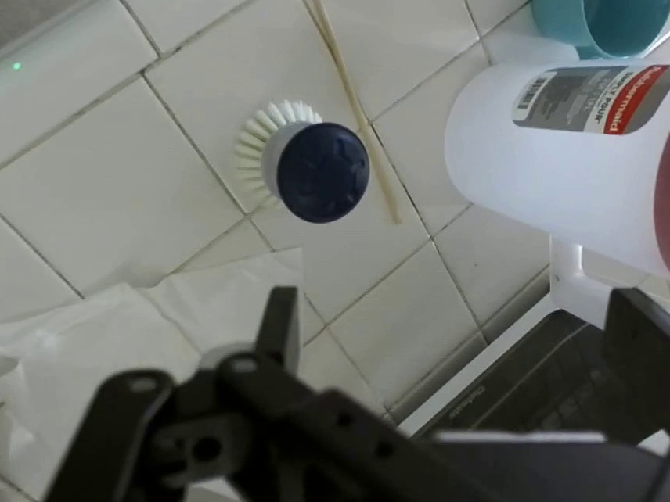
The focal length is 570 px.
Operator: What's the length of the vector from the red-lidded pitcher at pixel (614, 183) to the counter at pixel (102, 202), in cm?
Robot: 29.1 centimetres
Operator: Can you measure point (171, 122) to point (188, 123), in cm?
Robot: 1.0 centimetres
Operator: How far does the camera sit from point (337, 306), in cm?
Robot: 44.1 centimetres
Operator: Please tell me the depth of the counter at pixel (102, 202) as seen from the camera. Measure in cm.
Robot: 34.5 centimetres
